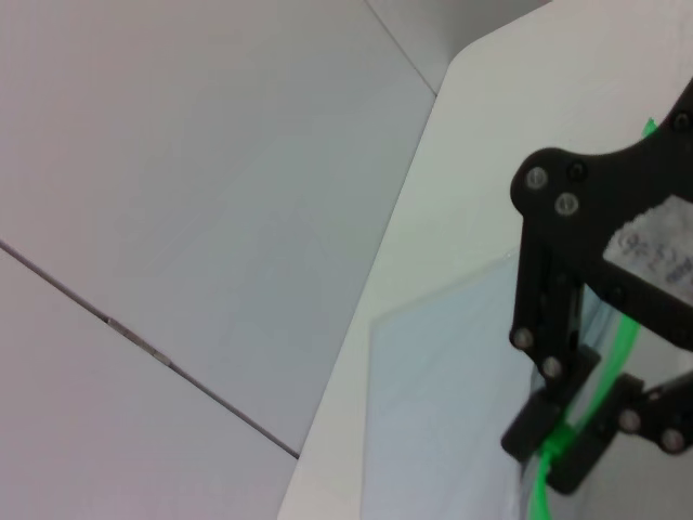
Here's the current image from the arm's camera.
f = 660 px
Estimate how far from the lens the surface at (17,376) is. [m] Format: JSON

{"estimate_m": 0.343}

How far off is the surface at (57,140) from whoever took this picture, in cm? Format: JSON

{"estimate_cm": 38.1}

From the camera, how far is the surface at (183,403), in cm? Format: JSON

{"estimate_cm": 40.7}

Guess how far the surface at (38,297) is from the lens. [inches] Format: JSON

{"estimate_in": 14.1}

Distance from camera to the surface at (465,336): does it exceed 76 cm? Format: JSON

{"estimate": false}

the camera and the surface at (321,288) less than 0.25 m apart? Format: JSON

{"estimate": false}

